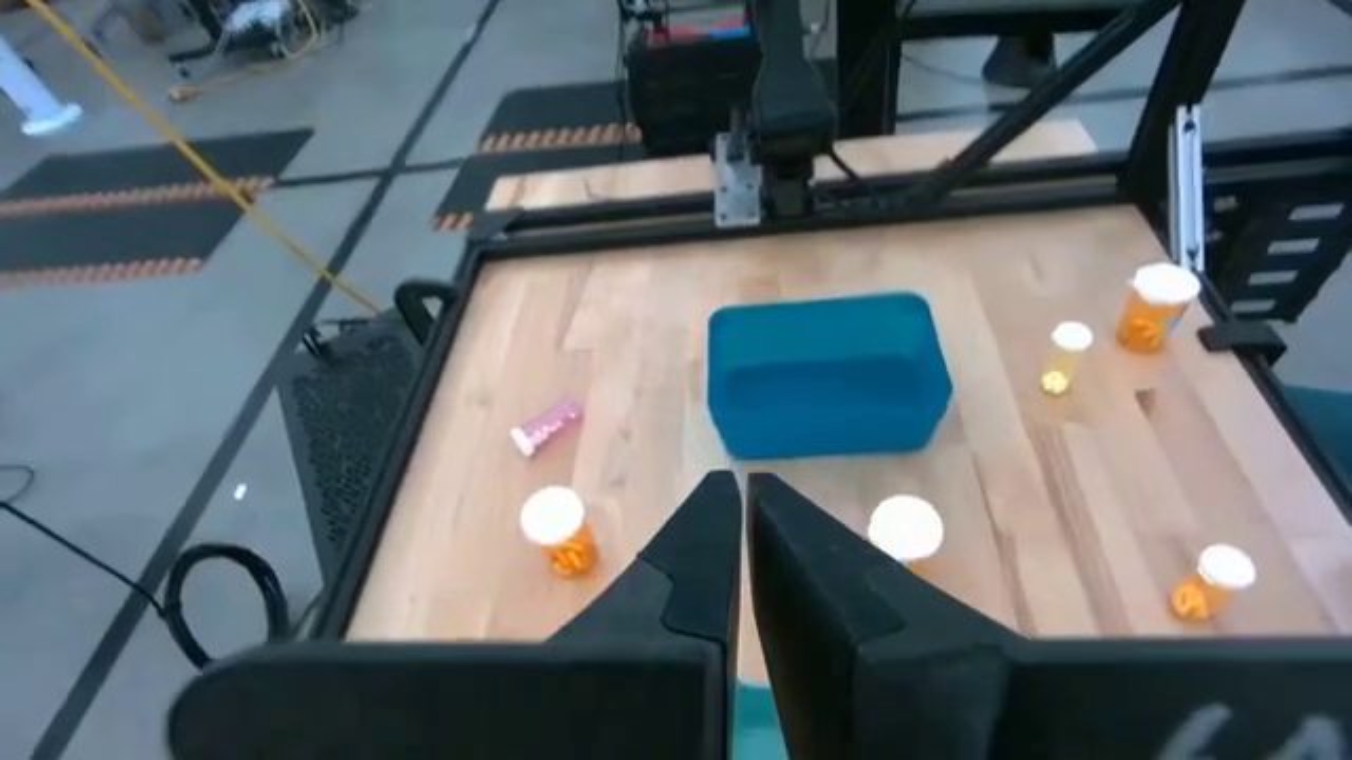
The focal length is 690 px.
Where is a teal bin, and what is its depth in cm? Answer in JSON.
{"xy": [829, 370], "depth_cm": 60.3}
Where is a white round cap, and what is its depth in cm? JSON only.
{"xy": [1167, 283], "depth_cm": 54.6}
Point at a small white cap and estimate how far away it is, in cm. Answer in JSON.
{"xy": [1228, 571], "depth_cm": 39.5}
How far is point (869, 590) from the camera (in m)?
0.067
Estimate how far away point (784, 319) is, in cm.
59.1
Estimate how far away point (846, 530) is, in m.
0.083
